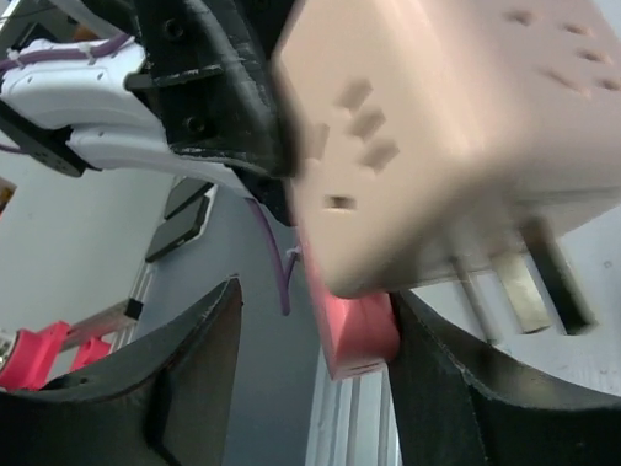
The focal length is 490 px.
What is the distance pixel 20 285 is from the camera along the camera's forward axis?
6.840ft

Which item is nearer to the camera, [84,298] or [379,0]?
[379,0]

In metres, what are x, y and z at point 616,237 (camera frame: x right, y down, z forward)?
(0.186, 0.003, 0.289)

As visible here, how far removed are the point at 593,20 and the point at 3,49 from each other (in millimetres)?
495

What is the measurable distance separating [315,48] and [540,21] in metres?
0.039

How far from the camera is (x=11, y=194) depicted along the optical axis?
7.533 ft

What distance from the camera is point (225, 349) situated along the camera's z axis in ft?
0.410

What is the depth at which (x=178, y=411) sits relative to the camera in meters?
0.085

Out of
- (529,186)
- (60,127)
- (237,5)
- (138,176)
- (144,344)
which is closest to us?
(529,186)

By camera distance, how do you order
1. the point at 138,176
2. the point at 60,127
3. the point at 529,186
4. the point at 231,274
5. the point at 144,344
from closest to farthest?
1. the point at 529,186
2. the point at 144,344
3. the point at 60,127
4. the point at 231,274
5. the point at 138,176

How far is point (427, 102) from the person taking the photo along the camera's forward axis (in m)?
0.070

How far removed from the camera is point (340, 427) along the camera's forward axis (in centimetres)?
37.0

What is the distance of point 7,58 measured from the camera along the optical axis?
0.413 meters

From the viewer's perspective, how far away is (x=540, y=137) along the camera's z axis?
67 mm

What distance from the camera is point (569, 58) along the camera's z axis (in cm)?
7.8

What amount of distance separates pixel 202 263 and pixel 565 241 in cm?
50.2

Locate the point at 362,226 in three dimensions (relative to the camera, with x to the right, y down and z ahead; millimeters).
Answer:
(9, -1, 87)

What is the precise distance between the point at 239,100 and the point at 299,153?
0.059 feet

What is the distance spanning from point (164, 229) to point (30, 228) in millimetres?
1614

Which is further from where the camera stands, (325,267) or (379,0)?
(325,267)

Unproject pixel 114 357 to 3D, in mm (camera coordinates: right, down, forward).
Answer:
(-36, 23, 89)

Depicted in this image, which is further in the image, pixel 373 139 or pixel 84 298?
pixel 84 298

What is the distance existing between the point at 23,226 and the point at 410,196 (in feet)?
7.892
